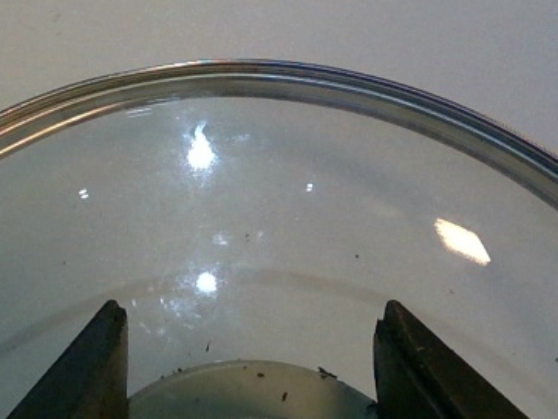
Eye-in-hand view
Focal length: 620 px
Which of these is closer to the viewer: pixel (13, 110) or pixel (461, 381)? Tell me briefly.
=> Of pixel (13, 110) and pixel (461, 381), the camera is closer to pixel (461, 381).
Estimate the camera's range to pixel (317, 374). Answer in cm. No need to be exact. Tell me briefly.
=> The camera sees pixel (317, 374) at a depth of 10cm.
From where this photo was taken, how far away is pixel (419, 51)? Answer in cm. No need to be exact. Tell me briefly.
=> From the lens, pixel (419, 51) is about 26cm away.
Pixel (541, 68) vs pixel (515, 260), which is nearer the lens? Tell me briefly.
=> Depth-wise, of pixel (541, 68) and pixel (515, 260), the nearer is pixel (515, 260).
